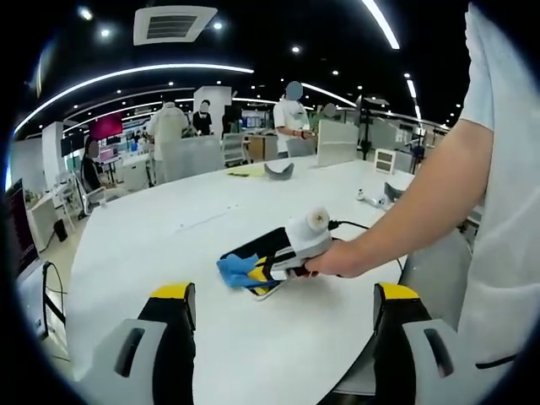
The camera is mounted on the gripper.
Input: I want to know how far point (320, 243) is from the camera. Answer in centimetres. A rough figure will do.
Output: Roughly 28 cm from the viewpoint.
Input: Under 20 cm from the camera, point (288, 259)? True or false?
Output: False
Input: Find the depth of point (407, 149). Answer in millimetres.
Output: Close to 4448 mm.
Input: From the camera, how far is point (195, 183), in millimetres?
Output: 940 mm from the camera.
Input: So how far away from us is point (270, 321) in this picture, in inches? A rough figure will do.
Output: 11 in, roughly.
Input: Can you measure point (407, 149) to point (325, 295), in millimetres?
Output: approx 6051 mm
